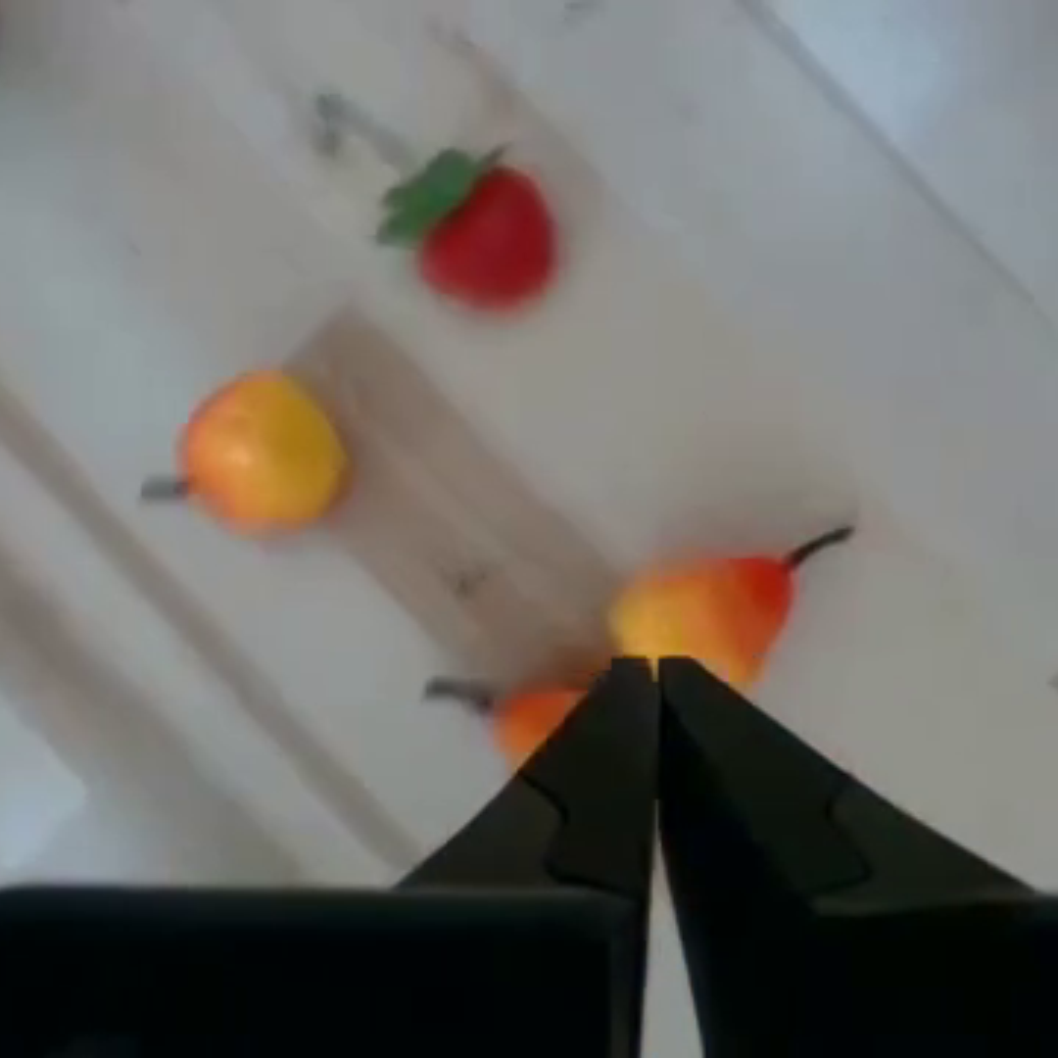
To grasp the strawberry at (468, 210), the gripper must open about 31 millimetres.
